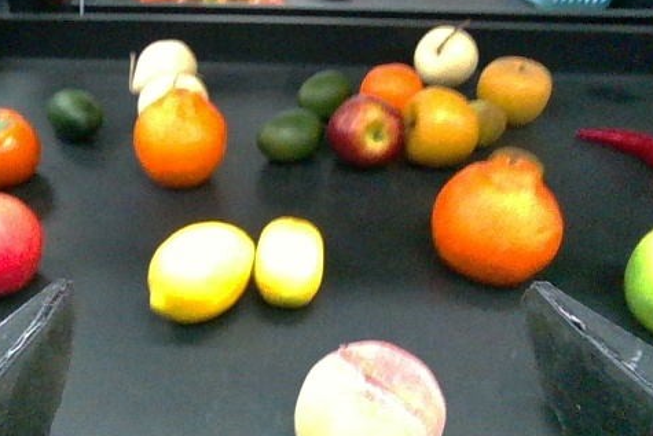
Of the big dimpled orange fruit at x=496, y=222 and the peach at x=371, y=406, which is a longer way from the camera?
big dimpled orange fruit
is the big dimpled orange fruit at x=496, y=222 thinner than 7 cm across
No.
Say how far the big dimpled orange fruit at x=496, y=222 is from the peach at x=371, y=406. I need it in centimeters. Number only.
21.0
